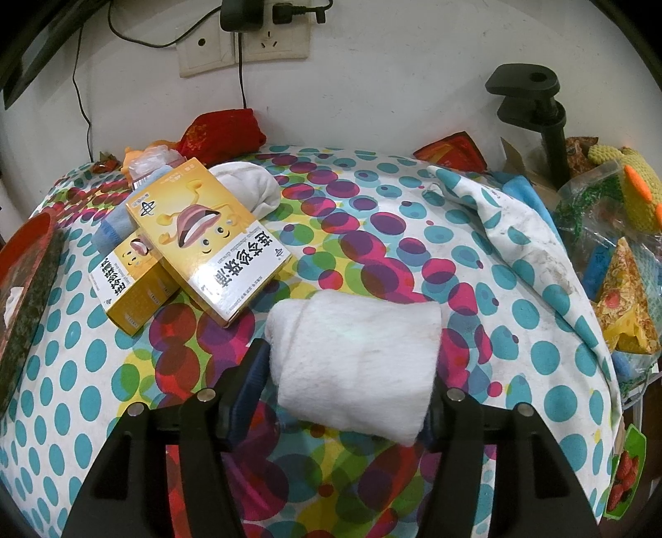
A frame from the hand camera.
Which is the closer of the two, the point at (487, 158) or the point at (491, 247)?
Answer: point at (491, 247)
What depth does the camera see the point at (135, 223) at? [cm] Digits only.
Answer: 10
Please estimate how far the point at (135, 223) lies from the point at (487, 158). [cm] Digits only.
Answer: 36
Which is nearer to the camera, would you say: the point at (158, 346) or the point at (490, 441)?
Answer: point at (490, 441)
